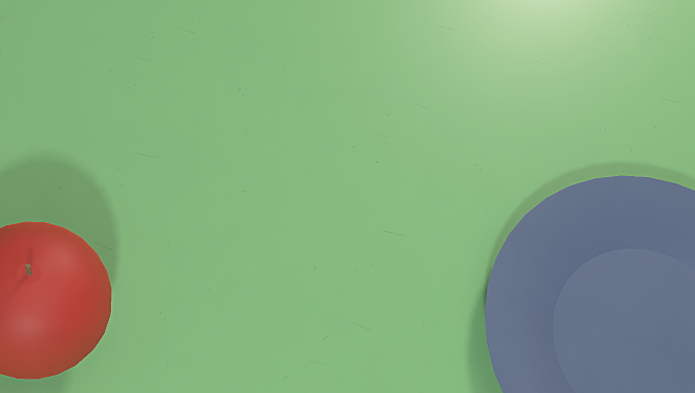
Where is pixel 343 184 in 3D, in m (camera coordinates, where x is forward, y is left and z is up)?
(0.791, 0.002, 0.007)

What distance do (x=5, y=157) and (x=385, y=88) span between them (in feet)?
0.77

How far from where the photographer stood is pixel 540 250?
0.78 m

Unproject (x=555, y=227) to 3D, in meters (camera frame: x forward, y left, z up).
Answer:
(0.790, -0.126, -0.019)

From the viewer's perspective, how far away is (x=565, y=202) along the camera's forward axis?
31.36 inches

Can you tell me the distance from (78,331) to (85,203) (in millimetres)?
115

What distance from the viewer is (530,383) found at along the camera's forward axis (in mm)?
745

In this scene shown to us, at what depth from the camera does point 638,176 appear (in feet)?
2.67

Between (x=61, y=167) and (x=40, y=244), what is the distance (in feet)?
0.36

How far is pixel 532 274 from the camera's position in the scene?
77.5 cm

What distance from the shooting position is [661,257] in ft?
2.64

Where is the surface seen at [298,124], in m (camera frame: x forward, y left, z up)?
(0.803, 0.030, 0.044)

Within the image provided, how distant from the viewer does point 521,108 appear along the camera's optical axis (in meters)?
0.84

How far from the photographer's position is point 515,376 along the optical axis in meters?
0.74

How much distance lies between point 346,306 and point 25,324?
0.19m

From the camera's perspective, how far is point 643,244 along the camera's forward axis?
0.80m
